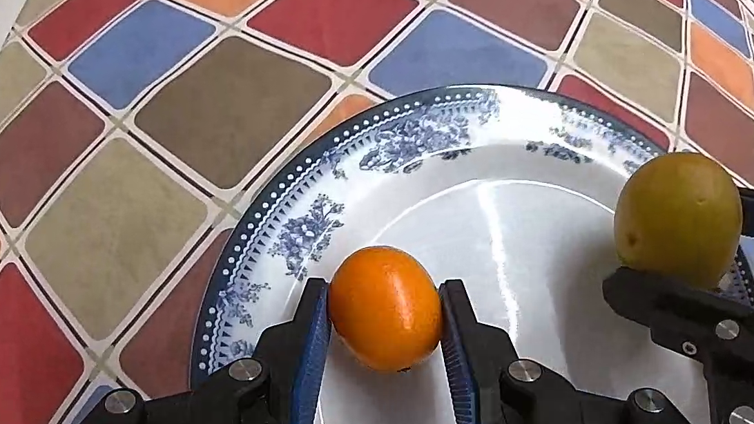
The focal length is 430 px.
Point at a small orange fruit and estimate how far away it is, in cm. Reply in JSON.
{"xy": [382, 299], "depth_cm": 10.3}
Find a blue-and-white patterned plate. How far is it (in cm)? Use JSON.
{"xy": [498, 186], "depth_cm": 15.5}
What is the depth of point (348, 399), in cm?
11.6
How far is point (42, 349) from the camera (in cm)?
11.3
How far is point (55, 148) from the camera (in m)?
0.156
